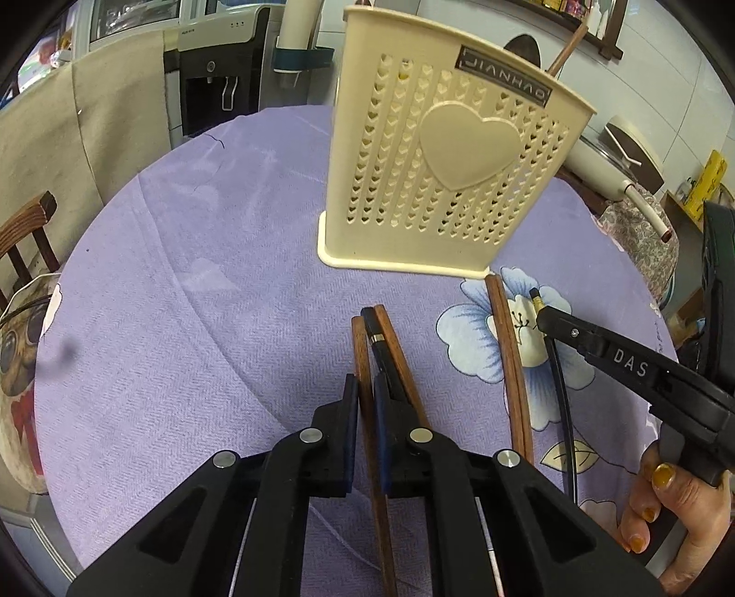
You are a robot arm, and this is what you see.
Question: At what distance from the camera does the spot at pixel (272, 310) appear? (Unit: centimeters) Leave out the unit.
Answer: 15.5

Question: If you stretched a string from the spot at pixel (206, 300) straight to the spot at pixel (374, 489), how long would it be? (Unit: centimeters) Leave out the unit.
Answer: 13.8

Question: The spot at pixel (424, 290) and the spot at pixel (423, 197): which of them is farther from the lens?
Answer: spot at pixel (424, 290)

Question: Would the spot at pixel (435, 449) be farther from the viewpoint than the spot at pixel (206, 300)? True or false?
Answer: false

Question: how far the spot at pixel (424, 290) from the spot at pixel (272, 217)
(Unit: centimeters) Leave out the unit.
Answer: 12.7

Question: dist the spot at pixel (423, 197) to the spot at pixel (272, 310)? (Unit: centimeters) Leave out the unit.
Answer: 10.6

Question: How far back from the lens is the spot at pixel (272, 217)? (Unit: centimeters) Leave out the unit.
Answer: 20.1

